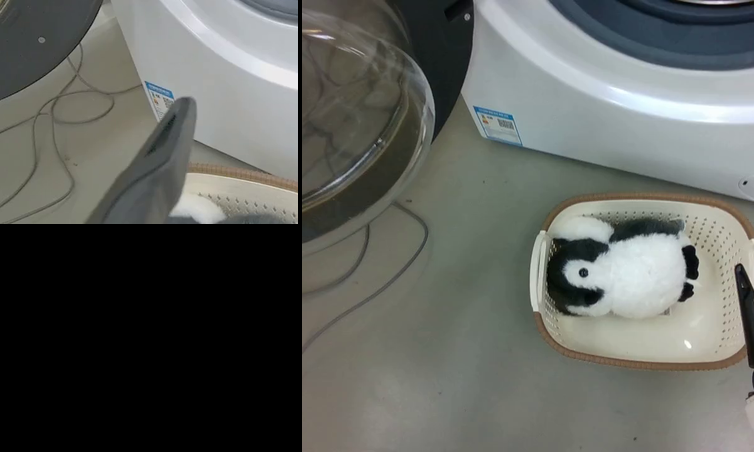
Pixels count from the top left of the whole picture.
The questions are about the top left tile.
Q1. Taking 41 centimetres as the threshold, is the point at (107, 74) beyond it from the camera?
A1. Yes

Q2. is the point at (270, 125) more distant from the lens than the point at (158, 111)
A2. No

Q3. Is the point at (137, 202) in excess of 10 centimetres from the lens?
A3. No

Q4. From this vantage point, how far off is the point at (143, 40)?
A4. Its depth is about 57 centimetres.

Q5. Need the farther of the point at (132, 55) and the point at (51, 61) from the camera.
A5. The farther one is the point at (132, 55).

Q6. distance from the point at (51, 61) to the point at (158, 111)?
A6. It's about 24 centimetres.

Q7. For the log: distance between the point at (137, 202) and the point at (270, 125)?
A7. Straight line: 42 centimetres.

